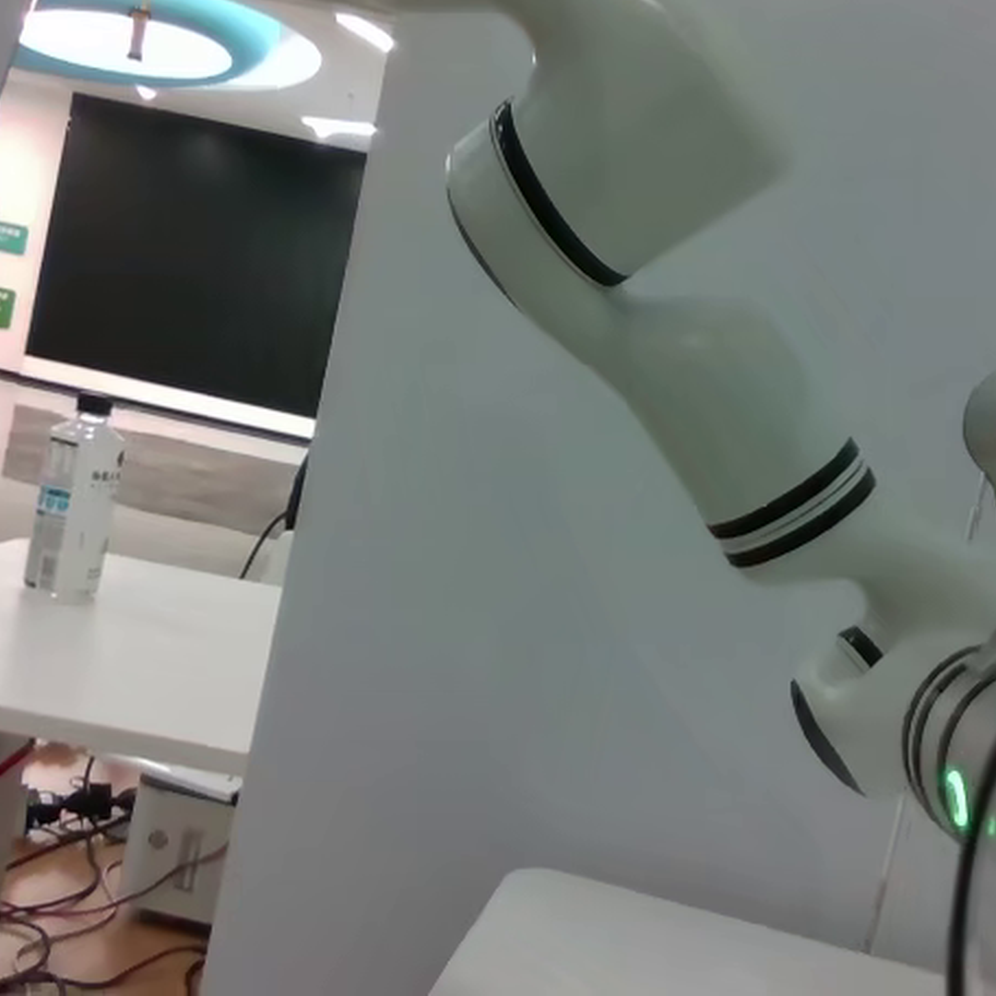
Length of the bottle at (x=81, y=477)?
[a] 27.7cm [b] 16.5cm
[b] 16.5cm
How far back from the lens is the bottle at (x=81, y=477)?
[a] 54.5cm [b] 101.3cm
[b] 101.3cm
